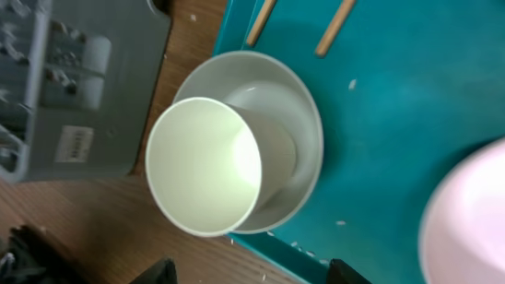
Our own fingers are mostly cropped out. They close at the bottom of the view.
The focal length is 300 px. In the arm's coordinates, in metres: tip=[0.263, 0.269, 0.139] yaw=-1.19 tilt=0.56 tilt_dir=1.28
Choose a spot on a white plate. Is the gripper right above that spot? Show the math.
White plate: pixel (243, 78)
Spot straight below the gripper: (334, 197)
Error right in the picture ≈ -0.063 m
Error up in the picture ≈ 0.087 m
Picture right, in the arm's axes = (cos(yaw), sin(yaw)) = (cos(-1.19), sin(-1.19)) = (0.372, -0.928)
Picture up, in the arm's axes = (-sin(yaw), cos(yaw)) = (0.928, 0.372)
Move = error right × picture right + error up × picture up = -0.063 × (0.372, -0.928) + 0.087 × (0.928, 0.372) = (0.057, 0.091) m
New position = tip + move = (0.263, 0.269) + (0.057, 0.091) = (0.320, 0.360) m
Distance to move = √(0.057² + 0.091²) = 0.107 m
Lined up (within 0.02 m)? 0.107 ≥ 0.02, so no
